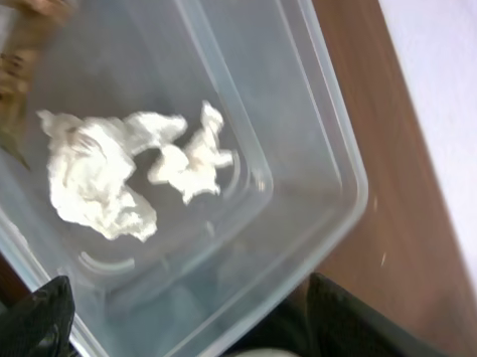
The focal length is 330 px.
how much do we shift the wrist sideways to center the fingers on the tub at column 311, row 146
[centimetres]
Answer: 8.3 cm right
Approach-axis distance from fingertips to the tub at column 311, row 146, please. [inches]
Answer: 5.5 in
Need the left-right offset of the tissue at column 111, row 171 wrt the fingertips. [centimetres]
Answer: 4.6 cm left
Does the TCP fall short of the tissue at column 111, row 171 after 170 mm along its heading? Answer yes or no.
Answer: No
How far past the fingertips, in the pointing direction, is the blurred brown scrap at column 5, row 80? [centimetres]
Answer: 11.5 cm
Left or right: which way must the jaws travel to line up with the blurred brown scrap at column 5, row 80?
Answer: Left
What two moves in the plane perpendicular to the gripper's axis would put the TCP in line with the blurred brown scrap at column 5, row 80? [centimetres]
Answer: 10.3 cm left, 4.1 cm up
